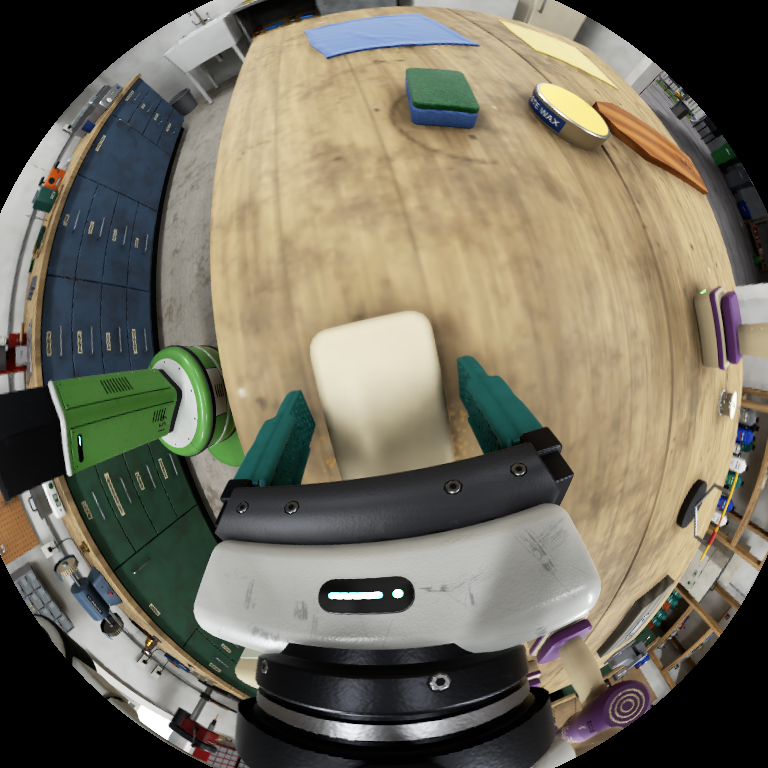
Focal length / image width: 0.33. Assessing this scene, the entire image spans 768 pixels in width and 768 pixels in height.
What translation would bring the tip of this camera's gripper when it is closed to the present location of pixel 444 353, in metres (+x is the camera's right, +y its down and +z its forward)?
(0.046, -0.028, 0.030)

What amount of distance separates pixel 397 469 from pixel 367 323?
0.085m

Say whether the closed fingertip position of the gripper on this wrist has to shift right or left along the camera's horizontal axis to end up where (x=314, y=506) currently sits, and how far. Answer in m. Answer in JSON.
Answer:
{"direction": "left", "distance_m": 0.017}

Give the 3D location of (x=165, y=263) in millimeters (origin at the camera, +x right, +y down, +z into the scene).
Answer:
(-1437, -792, 1089)

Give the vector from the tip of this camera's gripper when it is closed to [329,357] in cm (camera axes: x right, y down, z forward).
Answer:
(-2.8, -2.0, -1.7)

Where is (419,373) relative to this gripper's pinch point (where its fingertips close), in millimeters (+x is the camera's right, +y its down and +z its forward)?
(21, -11, -19)

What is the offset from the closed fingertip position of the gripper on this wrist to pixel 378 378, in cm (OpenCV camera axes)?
(-0.1, -0.9, -1.7)

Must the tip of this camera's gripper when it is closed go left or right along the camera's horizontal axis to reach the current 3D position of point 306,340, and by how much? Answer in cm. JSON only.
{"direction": "left", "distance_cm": 5.9}

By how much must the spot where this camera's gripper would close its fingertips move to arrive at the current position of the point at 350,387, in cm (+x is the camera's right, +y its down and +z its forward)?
(-1.7, -0.4, -1.6)

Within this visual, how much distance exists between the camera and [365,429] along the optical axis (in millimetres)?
140

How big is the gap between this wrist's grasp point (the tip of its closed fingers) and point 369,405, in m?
0.017

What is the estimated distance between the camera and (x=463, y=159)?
16.0 centimetres

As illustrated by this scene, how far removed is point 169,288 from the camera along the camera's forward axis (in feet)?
3.629

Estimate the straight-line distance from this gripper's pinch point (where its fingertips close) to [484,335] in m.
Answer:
0.093

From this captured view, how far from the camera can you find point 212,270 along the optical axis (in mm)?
186

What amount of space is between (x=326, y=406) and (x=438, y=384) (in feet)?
0.209

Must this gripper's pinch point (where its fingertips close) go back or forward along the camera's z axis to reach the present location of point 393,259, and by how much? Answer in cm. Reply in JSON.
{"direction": "forward", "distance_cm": 2.4}

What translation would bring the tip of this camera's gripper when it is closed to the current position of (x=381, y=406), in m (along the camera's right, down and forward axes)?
(0.000, 0.006, -0.015)

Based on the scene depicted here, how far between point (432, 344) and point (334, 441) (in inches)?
3.08

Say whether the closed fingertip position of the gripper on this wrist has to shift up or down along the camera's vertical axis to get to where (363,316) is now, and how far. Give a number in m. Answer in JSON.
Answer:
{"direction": "up", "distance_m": 0.056}
